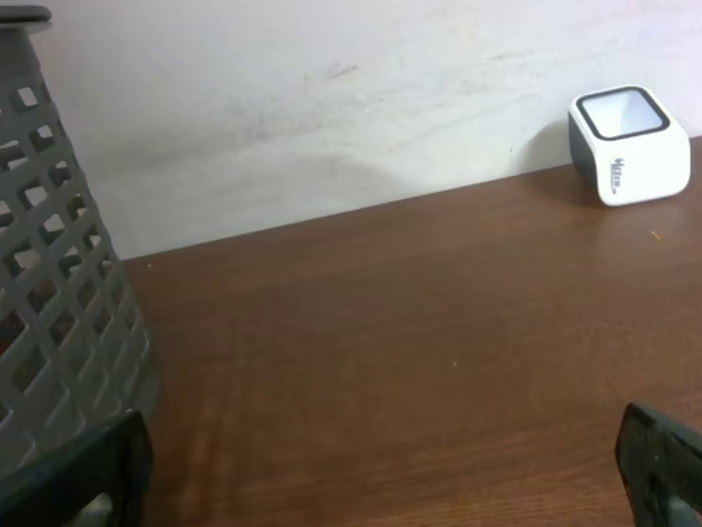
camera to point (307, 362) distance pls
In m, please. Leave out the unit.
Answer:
0.394
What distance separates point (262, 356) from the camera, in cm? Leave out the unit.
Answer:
41.8
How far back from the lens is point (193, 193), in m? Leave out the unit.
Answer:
0.654
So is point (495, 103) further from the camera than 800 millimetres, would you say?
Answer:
No.
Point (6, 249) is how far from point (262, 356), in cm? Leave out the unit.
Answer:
20.6
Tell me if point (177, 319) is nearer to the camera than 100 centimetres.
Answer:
Yes.
